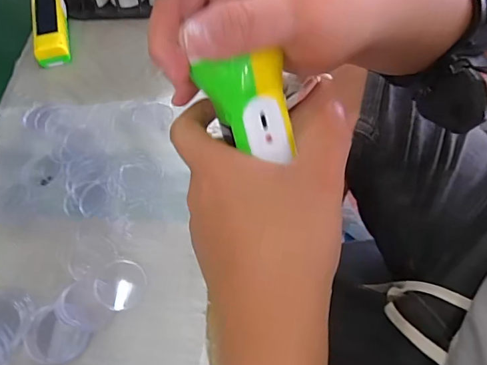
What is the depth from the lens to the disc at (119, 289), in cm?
33.3
